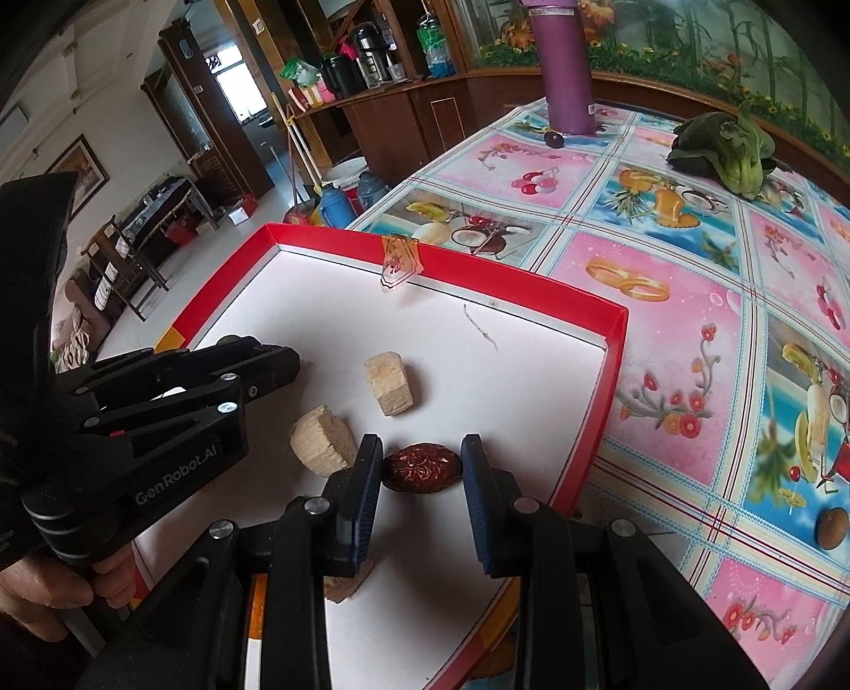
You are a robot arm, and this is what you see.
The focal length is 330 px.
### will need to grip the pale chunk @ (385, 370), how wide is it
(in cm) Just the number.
1.5

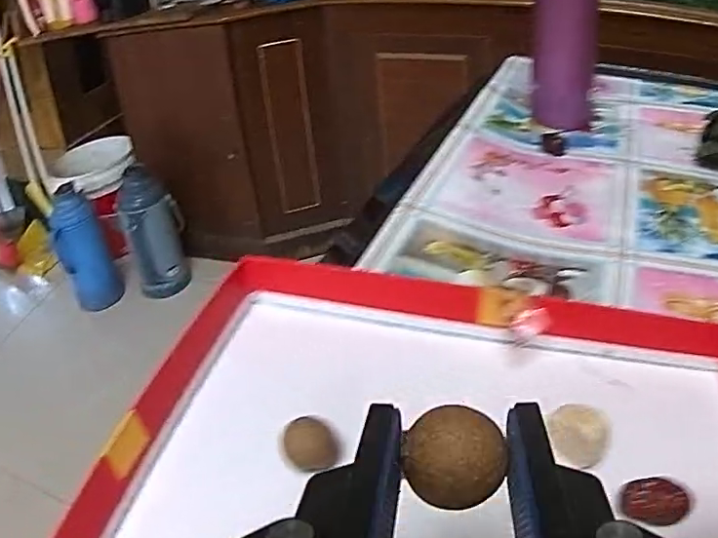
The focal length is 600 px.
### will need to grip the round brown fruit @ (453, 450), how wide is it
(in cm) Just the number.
2.0

